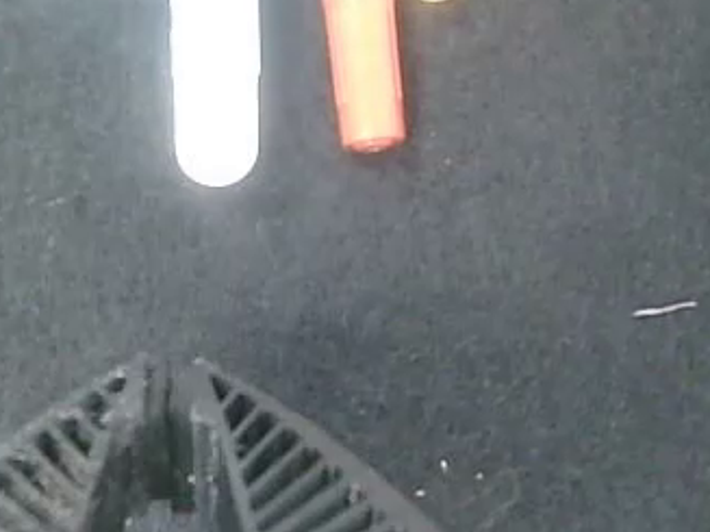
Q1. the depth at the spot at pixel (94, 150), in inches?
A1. 5.5 in.

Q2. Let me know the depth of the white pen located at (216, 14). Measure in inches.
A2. 5.0 in.

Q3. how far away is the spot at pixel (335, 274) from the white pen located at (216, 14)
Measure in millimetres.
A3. 40 mm.

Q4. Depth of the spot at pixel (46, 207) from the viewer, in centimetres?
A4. 13.7 cm.

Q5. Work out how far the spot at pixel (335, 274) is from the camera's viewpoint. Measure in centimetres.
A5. 14.2 cm.

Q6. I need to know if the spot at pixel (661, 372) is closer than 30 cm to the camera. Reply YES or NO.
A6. YES.

